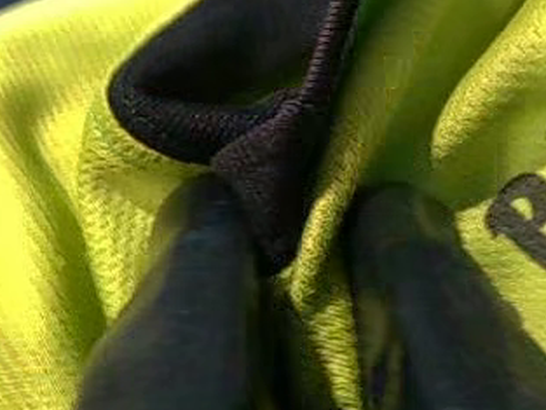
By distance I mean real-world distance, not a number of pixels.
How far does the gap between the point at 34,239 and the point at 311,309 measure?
4.0 cm

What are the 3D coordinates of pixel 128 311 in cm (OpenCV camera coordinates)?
(-1.4, 1.0, 6.9)

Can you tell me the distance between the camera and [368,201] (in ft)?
0.285

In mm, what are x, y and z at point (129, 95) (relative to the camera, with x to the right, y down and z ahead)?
(-18, -14, 90)

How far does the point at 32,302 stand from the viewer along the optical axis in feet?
0.300

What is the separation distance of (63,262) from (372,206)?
0.042 meters

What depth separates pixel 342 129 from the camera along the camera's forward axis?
0.085 metres

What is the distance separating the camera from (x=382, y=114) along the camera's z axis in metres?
0.087

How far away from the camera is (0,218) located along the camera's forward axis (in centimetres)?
9.8

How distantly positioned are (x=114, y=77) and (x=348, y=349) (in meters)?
0.046

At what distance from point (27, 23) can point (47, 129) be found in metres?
0.021

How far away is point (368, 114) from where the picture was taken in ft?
0.281

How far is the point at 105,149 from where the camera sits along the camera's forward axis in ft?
0.302

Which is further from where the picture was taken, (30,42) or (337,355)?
(30,42)

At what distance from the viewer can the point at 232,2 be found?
0.094 metres

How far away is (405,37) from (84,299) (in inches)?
2.12

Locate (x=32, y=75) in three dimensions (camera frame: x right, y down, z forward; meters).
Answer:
(-0.038, -0.021, 0.110)

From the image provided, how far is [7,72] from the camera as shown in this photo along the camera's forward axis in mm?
109
